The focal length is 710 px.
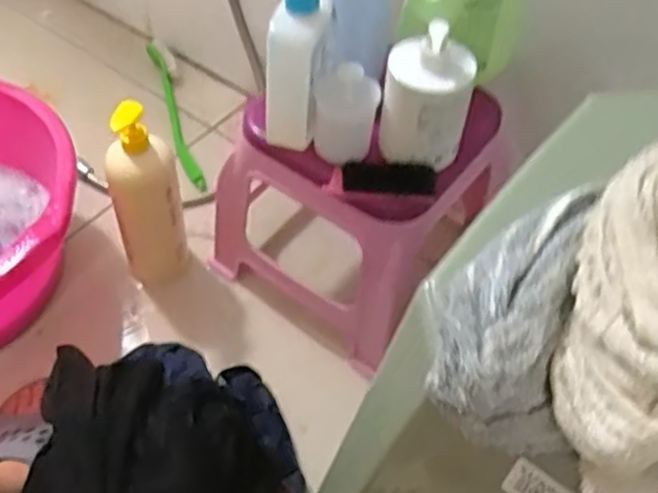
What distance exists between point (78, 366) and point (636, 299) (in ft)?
1.83

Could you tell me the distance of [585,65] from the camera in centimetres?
82.3

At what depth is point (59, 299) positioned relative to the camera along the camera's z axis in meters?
0.95

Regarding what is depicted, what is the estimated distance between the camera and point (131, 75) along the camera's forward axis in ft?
4.18

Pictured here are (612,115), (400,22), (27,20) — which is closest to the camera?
(612,115)

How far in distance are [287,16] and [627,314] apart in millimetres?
460

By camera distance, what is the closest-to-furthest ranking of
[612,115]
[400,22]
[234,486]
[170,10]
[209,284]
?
[612,115]
[234,486]
[400,22]
[209,284]
[170,10]

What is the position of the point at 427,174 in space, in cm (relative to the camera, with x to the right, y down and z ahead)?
(10.2, -7.5, 74.3)

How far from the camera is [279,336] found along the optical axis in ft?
3.07

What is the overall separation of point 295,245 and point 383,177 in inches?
12.52

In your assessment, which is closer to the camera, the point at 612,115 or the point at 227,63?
the point at 612,115

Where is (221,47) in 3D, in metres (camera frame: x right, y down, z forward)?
(-0.195, -0.360, 1.268)

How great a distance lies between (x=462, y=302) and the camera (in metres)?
0.32

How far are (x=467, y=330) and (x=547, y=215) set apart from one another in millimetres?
84

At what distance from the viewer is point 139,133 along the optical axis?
78.0 centimetres

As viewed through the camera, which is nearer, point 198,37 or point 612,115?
point 612,115

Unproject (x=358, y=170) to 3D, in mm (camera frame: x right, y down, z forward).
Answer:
(30, -79, 730)

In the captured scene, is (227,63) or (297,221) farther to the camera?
(227,63)

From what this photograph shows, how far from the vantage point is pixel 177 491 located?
0.57 metres

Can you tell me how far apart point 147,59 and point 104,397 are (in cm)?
79.6

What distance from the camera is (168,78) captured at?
119.5 cm

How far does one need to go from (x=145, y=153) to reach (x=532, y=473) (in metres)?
0.59

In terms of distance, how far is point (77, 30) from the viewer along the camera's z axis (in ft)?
4.34
